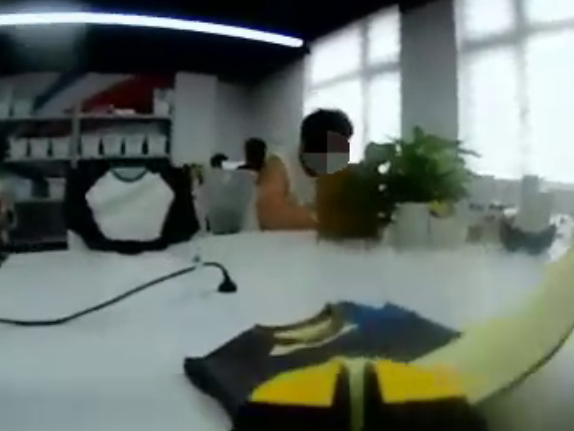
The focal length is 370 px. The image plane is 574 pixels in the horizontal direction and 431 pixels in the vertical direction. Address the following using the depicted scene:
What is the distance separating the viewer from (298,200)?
1.515 metres

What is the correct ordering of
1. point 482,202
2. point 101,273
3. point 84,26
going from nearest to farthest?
point 101,273 < point 482,202 < point 84,26

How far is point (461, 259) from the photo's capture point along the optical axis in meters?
0.830

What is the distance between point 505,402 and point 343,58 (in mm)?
4165

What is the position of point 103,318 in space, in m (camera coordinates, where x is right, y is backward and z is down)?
(-0.306, -0.524, 0.166)

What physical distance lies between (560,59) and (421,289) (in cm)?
229.7

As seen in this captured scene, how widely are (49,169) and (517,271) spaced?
5287mm

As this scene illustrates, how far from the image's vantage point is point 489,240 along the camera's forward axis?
3.342ft

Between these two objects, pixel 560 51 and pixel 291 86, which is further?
pixel 291 86

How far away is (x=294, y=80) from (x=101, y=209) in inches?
164.40

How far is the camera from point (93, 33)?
409.8 cm

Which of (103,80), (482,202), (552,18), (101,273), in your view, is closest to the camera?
(101,273)

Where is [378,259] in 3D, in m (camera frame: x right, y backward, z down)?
(0.227, -0.886, 0.112)

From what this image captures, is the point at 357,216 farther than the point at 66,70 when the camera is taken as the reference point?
No

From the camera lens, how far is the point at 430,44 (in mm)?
2746

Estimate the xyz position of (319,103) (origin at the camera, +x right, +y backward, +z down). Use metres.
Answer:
(0.370, -4.336, -1.383)

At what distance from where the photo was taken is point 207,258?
95.7cm

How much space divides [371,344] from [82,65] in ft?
18.429

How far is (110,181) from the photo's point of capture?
1.171 metres

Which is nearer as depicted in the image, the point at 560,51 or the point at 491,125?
the point at 560,51

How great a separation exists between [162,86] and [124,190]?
4457 mm

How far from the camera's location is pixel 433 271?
29.68 inches

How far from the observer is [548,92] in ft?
6.302
